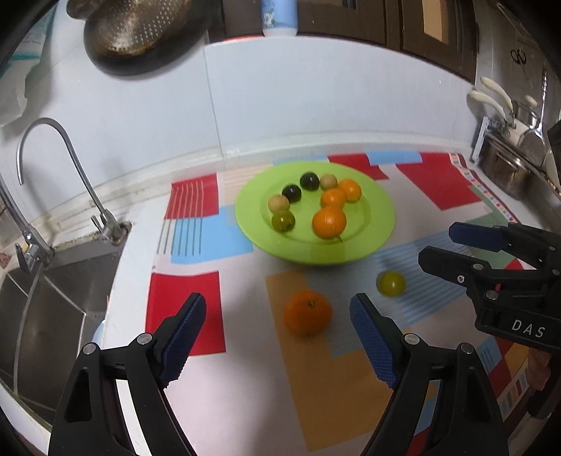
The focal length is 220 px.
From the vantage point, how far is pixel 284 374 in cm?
15.8

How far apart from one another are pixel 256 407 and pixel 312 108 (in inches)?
16.53

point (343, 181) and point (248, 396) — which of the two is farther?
point (343, 181)

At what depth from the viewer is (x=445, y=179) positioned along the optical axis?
0.35 metres

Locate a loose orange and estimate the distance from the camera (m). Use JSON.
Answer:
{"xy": [307, 316], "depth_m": 0.164}

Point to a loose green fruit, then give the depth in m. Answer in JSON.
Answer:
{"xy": [391, 283], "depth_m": 0.187}

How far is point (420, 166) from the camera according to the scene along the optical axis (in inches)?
14.93

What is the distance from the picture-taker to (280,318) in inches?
7.68

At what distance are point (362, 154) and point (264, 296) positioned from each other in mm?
339

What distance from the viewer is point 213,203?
1.068ft

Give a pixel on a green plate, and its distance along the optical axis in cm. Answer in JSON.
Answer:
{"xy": [382, 224], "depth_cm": 25.0}

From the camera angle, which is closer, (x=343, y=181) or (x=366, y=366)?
(x=366, y=366)

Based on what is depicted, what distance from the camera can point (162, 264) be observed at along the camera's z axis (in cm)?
23.2

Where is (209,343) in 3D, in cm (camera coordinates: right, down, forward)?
(-6.4, 10.0, 17.8)

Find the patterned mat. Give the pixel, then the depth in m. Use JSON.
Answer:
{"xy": [351, 385], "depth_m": 0.144}

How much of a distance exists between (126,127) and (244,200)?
0.847 feet

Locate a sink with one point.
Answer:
(46, 315)

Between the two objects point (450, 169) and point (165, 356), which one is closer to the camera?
point (165, 356)

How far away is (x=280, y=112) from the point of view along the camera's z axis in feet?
1.06

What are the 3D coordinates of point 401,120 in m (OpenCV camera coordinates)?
(0.267, -0.254, 0.360)

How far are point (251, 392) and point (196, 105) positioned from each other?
38.6 cm

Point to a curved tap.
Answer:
[79,168]

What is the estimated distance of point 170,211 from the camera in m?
0.30
